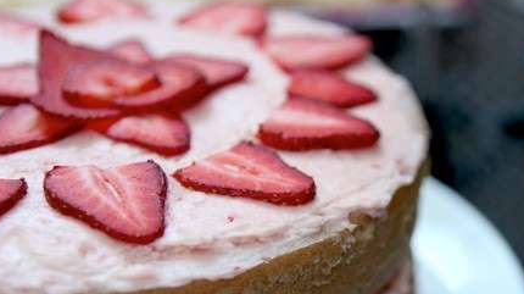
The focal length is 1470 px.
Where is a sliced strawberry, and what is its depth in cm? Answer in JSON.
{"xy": [249, 176], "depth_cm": 38.3}
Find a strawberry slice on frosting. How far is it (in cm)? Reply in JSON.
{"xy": [126, 89], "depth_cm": 41.7}
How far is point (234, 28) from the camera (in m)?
0.485
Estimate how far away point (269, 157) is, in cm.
39.1
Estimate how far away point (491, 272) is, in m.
0.479
